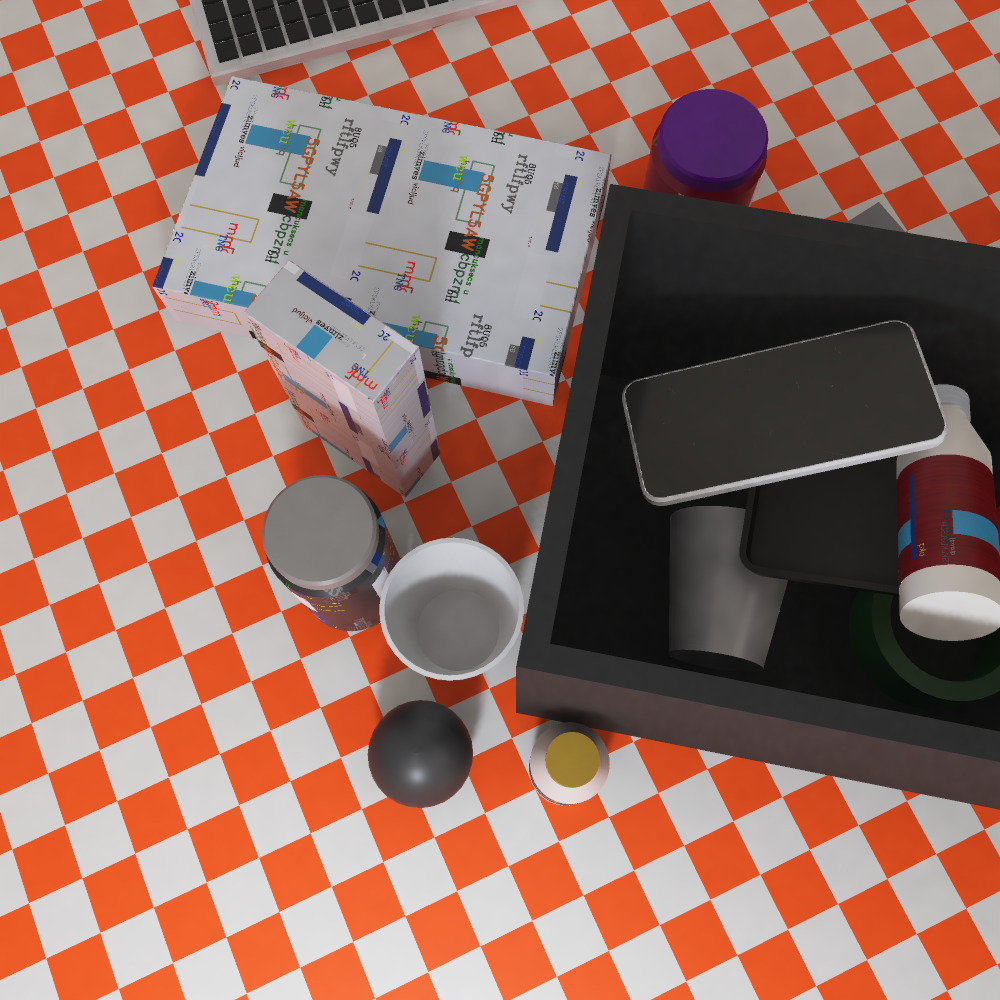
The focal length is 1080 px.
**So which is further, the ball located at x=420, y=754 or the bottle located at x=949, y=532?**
The ball

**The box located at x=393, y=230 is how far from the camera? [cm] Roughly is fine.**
75 centimetres

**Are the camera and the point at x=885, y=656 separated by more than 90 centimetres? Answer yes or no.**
No

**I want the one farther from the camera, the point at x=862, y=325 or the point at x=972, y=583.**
The point at x=862, y=325

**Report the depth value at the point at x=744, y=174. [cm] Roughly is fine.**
70 centimetres

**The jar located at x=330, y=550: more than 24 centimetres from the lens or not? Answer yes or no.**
Yes

